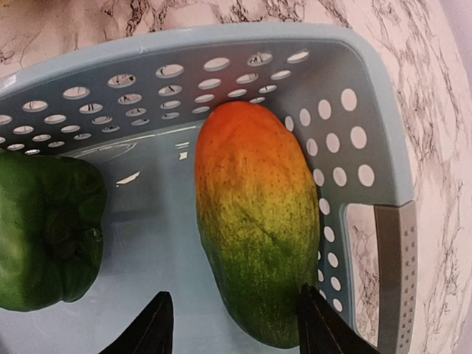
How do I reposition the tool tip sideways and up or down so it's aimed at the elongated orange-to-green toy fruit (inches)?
0.3 inches to the right and 1.3 inches up
